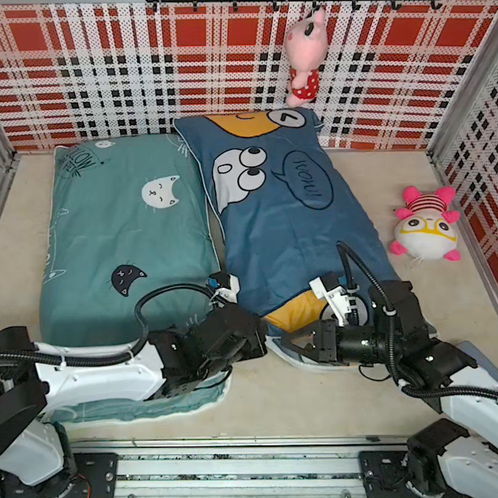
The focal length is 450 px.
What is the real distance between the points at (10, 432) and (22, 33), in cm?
84.6
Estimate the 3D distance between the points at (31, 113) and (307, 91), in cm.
70.1
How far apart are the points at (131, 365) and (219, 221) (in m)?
0.50
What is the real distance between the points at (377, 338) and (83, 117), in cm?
89.0
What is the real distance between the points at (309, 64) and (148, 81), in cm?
39.5
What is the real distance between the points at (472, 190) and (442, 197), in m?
0.14
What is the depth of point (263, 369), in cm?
87.0
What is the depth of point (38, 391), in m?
0.44
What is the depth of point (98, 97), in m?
1.16
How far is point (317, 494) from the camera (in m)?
0.74
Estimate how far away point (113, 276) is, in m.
0.89
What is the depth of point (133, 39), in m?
1.03
